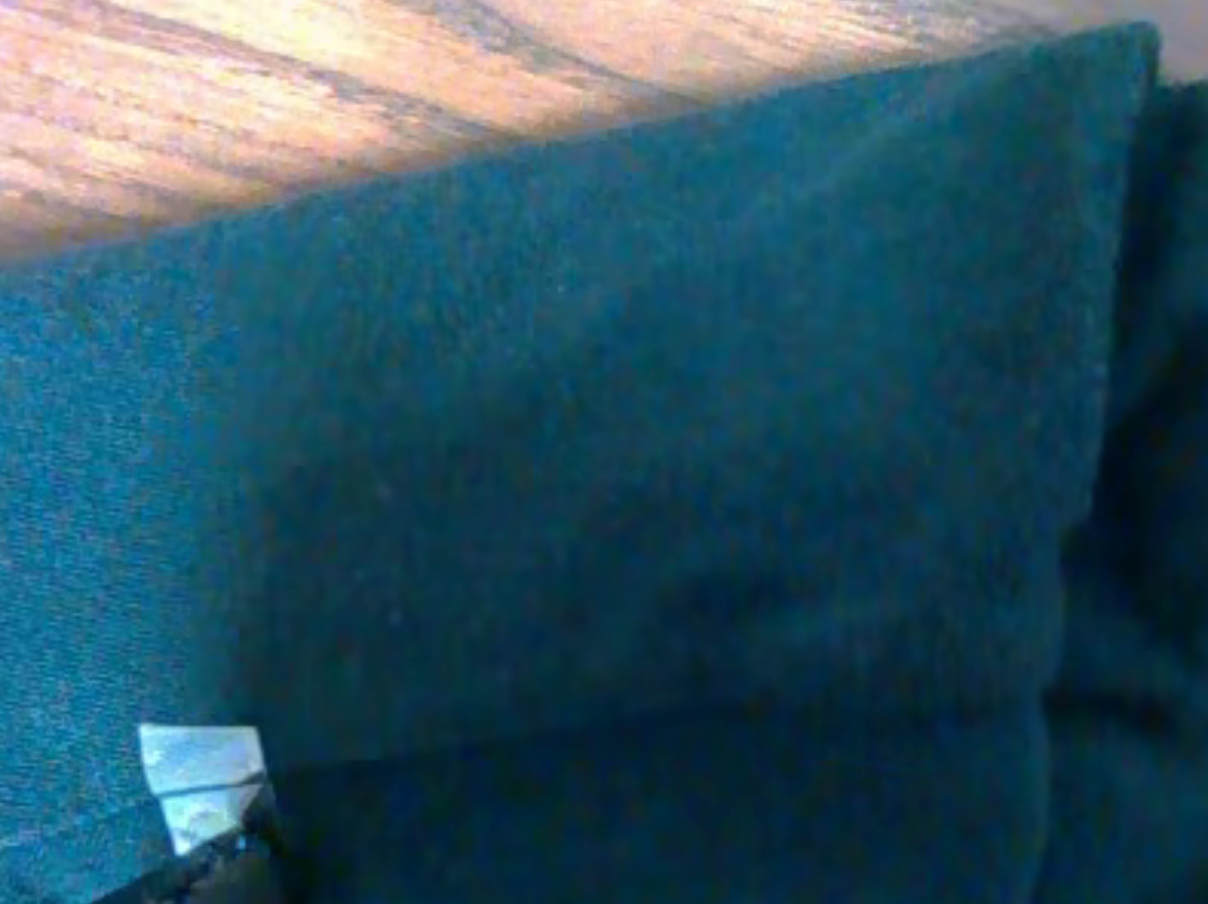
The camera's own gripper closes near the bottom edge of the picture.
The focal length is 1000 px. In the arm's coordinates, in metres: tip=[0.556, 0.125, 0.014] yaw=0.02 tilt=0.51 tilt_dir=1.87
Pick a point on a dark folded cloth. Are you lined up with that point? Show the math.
Dark folded cloth: pixel (666, 589)
Going straight down, the gripper lands at: (731, 872)
Error right in the picture ≈ -0.007 m
Error up in the picture ≈ 0.027 m
Picture right, in the arm's axes = (cos(yaw), sin(yaw)) = (cos(0.02), sin(0.02)) = (1.000, 0.020)
Picture up, in the arm's axes = (-sin(yaw), cos(yaw)) = (-0.020, 1.000)
Move = error right × picture right + error up × picture up = -0.007 × (1.000, 0.020) + 0.027 × (-0.020, 1.000) = (-0.008, 0.027) m
New position = tip + move = (0.556, 0.125) + (-0.008, 0.027) = (0.548, 0.152) m
Length of the move = √((-0.008)² + 0.027²) = 0.028 m
Lined up (within 0.02 m)? 0.028 ≥ 0.02, so no
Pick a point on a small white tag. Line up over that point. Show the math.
Small white tag: pixel (203, 764)
Going straight down, the gripper lands at: (731, 872)
Error right in the picture ≈ -0.061 m
Error up in the picture ≈ 0.006 m
Picture right, in the arm's axes = (cos(yaw), sin(yaw)) = (cos(0.02), sin(0.02)) = (1.000, 0.020)
Picture up, in the arm's axes = (-sin(yaw), cos(yaw)) = (-0.020, 1.000)
Move = error right × picture right + error up × picture up = -0.061 × (1.000, 0.020) + 0.006 × (-0.020, 1.000) = (-0.061, 0.005) m
New position = tip + move = (0.556, 0.125) + (-0.061, 0.005) = (0.495, 0.130) m
Length of the move = √((-0.061)² + 0.005²) = 0.061 m
Lined up before the move (within 0.02 m)? 0.061 ≥ 0.02, so no
